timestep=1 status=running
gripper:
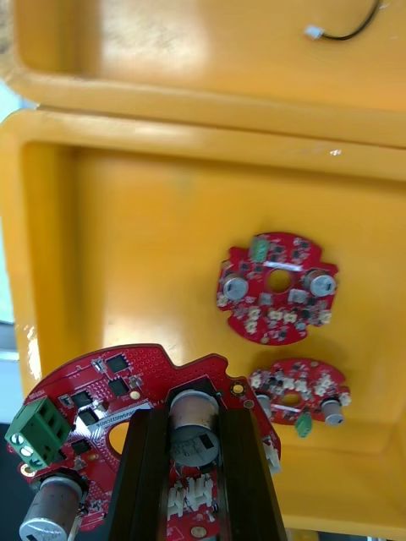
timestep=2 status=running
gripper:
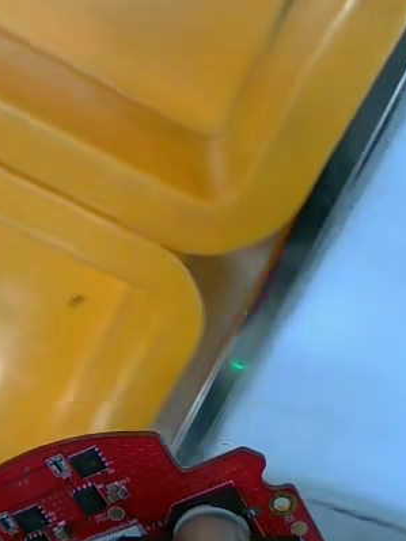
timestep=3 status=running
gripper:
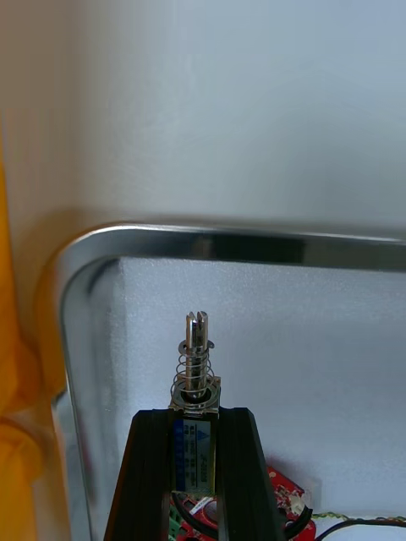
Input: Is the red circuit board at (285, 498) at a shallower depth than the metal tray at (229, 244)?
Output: no
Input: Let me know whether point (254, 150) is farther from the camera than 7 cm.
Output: yes
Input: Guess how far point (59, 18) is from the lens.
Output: ~11.2 cm
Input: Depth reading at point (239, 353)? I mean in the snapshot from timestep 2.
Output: ~23.2 cm
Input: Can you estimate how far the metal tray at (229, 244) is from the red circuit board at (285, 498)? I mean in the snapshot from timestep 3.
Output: ~15.4 cm
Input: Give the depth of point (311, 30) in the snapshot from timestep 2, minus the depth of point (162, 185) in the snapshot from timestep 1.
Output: -10.0 cm
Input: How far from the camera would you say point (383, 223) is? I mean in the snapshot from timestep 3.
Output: ~13.4 cm
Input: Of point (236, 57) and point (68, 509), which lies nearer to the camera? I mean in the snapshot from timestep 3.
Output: point (236, 57)
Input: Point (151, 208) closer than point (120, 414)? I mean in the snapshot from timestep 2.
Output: yes
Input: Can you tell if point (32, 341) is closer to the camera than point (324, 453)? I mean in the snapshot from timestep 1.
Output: yes
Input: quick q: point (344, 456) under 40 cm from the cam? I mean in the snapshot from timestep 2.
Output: yes
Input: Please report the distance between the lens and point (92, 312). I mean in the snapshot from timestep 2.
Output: ~22.7 cm
